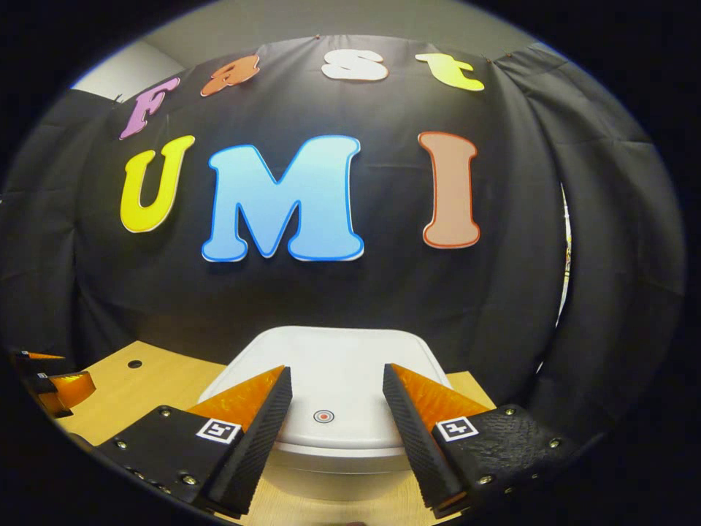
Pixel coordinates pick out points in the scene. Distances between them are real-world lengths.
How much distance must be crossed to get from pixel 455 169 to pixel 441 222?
142mm

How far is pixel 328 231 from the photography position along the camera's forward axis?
17.41 inches

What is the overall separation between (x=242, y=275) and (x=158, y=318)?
1.173ft

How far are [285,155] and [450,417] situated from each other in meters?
0.51

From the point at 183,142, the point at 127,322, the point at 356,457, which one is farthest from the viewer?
the point at 127,322

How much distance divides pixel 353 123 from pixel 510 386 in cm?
91.4

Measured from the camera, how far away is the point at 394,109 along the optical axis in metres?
0.43

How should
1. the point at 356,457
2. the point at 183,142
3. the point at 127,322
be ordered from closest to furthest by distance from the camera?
1. the point at 356,457
2. the point at 183,142
3. the point at 127,322

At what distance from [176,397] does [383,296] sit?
0.56m

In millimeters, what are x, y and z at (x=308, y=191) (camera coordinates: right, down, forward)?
(-76, -156, 432)

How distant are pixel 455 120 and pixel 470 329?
1.920ft

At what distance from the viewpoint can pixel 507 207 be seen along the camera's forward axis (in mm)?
484

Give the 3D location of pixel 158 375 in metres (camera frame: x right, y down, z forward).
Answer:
(-0.509, 0.329, 0.413)

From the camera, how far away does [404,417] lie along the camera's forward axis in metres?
0.09

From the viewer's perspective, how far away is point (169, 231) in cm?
46.2

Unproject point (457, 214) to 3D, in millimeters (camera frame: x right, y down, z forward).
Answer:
(227, -121, 467)

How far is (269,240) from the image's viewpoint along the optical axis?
44.8 cm

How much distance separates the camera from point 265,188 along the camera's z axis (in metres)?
0.43

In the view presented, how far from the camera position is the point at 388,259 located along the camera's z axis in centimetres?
46.9

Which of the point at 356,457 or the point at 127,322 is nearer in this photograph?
the point at 356,457

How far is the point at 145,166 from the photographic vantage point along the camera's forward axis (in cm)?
43.8

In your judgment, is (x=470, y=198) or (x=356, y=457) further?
(x=470, y=198)

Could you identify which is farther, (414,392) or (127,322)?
(127,322)
